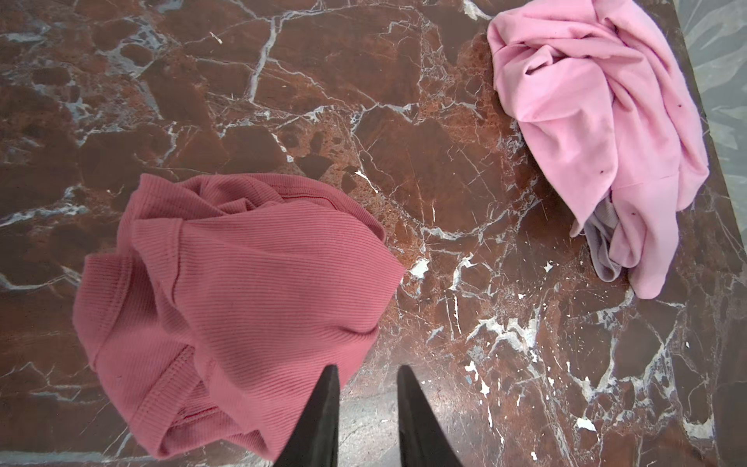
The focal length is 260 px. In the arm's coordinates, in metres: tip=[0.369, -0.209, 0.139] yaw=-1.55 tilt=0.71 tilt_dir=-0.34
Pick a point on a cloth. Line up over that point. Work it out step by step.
Cloth: pixel (245, 286)
Where the gripper would land: (342, 350)
Error right in the picture: about -0.050 m
Error up in the picture: about 0.032 m
Picture right, in the arm's axes = (cos(yaw), sin(yaw)) = (cos(-1.55), sin(-1.55)) = (0.021, -1.000)
Picture up, in the arm's axes = (-sin(yaw), cos(yaw)) = (1.000, 0.021)
Move = error right * picture right + error up * picture up = -0.050 * (0.021, -1.000) + 0.032 * (1.000, 0.021) = (0.031, 0.051) m
Target = tip + move = (0.369, -0.209) + (0.031, 0.051) = (0.400, -0.158) m
Length of the move = sqrt(0.031^2 + 0.051^2) = 0.060 m
Lined up before the move (within 0.02 m)? 0.060 >= 0.02, so no
